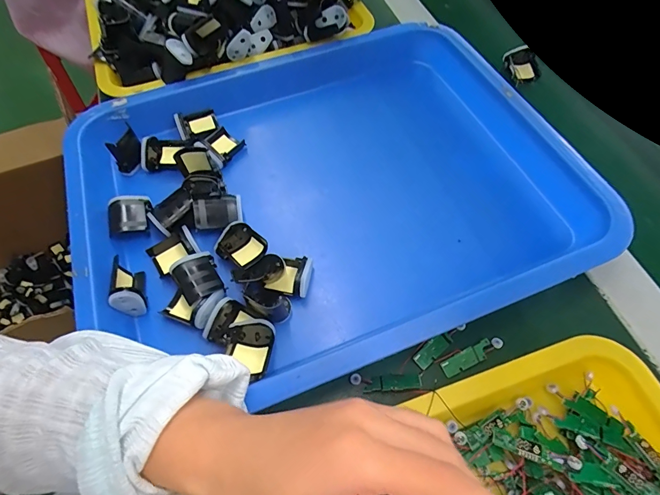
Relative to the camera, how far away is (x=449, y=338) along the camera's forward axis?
0.988 ft

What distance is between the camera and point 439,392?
0.253 meters

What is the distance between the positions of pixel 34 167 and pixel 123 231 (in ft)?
2.456

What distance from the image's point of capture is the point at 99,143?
37.6cm

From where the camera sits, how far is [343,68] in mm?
433

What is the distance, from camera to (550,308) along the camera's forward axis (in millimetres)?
311

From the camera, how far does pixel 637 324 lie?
0.301 meters

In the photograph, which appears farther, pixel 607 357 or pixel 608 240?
pixel 608 240

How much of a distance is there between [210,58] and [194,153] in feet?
0.439

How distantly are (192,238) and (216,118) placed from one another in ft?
0.516

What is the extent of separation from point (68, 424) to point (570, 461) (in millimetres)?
298

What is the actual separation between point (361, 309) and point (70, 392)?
0.203m

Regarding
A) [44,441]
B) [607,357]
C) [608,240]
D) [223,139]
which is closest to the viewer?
[44,441]

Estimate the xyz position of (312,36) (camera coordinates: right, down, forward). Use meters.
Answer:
(-0.021, -0.246, 0.436)

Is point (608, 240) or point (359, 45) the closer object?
point (608, 240)

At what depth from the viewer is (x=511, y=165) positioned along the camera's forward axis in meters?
0.379

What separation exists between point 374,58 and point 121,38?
28.2 cm

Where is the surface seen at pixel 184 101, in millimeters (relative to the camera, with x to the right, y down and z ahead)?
(-153, -153, 392)

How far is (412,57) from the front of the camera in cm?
43.1

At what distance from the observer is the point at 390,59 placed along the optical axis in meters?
0.435

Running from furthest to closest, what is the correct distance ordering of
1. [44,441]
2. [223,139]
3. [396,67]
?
[396,67] > [223,139] > [44,441]

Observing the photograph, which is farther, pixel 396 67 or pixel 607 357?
pixel 396 67

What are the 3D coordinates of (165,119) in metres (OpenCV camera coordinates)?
(-0.173, -0.134, 0.393)
